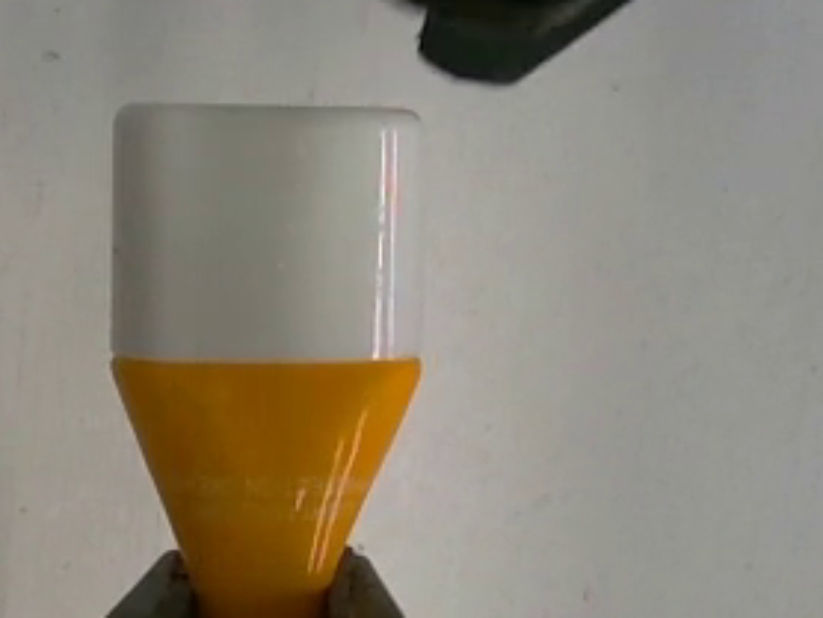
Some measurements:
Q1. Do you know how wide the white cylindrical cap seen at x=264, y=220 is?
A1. 32 millimetres

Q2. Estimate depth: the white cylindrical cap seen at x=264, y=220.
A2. 120 millimetres

